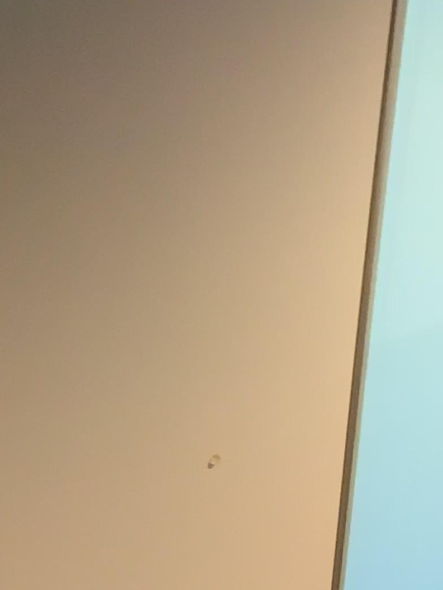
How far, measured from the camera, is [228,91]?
0.89 m

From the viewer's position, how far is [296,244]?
40.2 inches

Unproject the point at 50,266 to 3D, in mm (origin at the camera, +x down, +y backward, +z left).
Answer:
(-26, -822, 154)

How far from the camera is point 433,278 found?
1232 mm

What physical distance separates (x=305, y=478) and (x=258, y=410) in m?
0.16

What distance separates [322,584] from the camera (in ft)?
4.20

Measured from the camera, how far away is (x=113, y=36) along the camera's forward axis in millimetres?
785

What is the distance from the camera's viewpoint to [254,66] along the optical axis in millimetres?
900

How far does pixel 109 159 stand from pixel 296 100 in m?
0.24

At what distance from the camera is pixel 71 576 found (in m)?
0.96

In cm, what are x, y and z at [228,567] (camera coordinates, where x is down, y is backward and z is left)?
(33, -113, -1)

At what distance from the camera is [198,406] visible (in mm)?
1003

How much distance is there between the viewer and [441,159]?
1164mm

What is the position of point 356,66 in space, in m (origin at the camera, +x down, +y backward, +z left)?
(-0.26, -0.99, -0.15)

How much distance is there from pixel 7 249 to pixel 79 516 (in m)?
0.31
